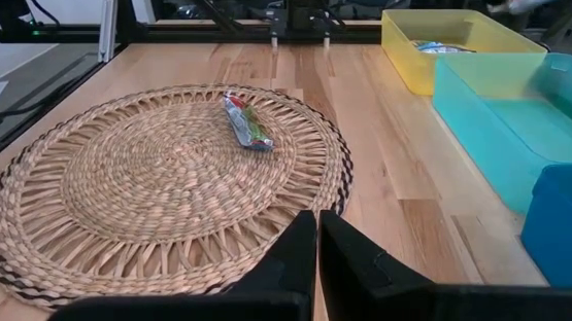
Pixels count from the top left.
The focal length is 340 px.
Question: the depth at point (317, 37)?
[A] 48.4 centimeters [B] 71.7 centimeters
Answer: [B] 71.7 centimeters

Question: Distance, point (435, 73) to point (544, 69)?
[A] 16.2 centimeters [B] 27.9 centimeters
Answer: [A] 16.2 centimeters

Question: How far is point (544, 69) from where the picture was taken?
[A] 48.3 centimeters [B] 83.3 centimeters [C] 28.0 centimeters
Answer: [A] 48.3 centimeters

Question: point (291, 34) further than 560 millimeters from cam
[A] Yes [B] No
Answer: [A] Yes

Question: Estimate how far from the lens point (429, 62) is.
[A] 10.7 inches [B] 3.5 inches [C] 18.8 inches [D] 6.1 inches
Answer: [C] 18.8 inches

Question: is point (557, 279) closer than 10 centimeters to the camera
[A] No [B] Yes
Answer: [A] No

